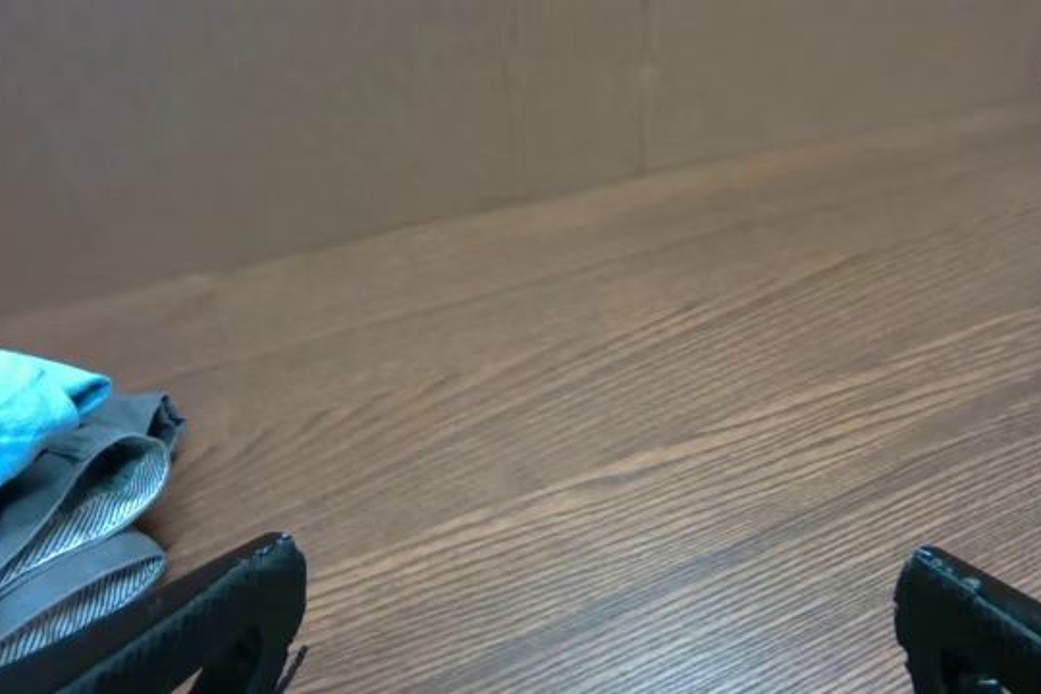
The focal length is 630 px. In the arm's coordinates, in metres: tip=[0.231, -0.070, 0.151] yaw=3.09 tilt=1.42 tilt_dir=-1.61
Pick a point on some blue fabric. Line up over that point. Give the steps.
Blue fabric: at (39, 392)
Where the gripper would land: below the image
Offset right in the image ≈ -0.225 m
Offset up in the image ≈ 0.129 m
Image right, in the arm's axes = (cos(yaw), sin(yaw)) = (cos(3.09), sin(3.09)) = (-0.999, 0.052)
Image up, in the arm's axes = (-sin(yaw), cos(yaw)) = (-0.052, -0.999)
Move = offset right × image right + offset up × image up = -0.225 × (-0.999, 0.052) + 0.129 × (-0.052, -0.999) = (0.218, -0.141) m
Target = tip + move = (0.231, -0.070) + (0.218, -0.141) = (0.449, -0.211) m
Distance to move = √(0.218² + (-0.141)²) = 0.260 m
Lined up before the move (within 0.02 m)? 0.260 ≥ 0.02, so no
